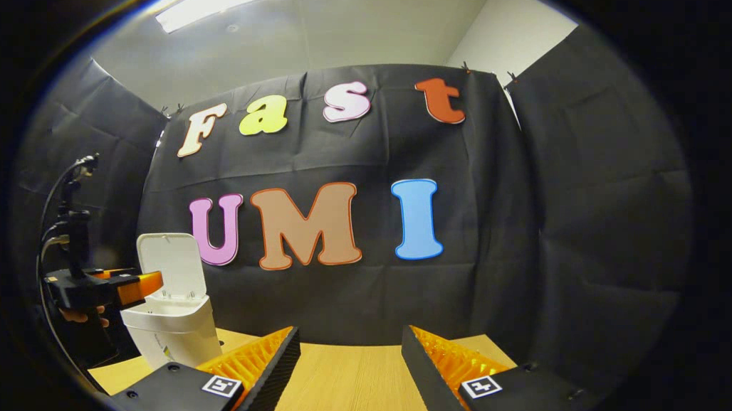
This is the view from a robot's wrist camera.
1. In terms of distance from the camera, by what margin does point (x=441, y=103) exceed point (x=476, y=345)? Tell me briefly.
Roughly 280 mm farther from the camera.
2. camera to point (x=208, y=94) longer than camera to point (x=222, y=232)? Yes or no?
yes
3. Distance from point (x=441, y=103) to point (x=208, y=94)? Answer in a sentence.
My estimate is 1348 mm.
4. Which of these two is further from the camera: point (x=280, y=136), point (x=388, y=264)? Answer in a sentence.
Point (x=280, y=136) is further.
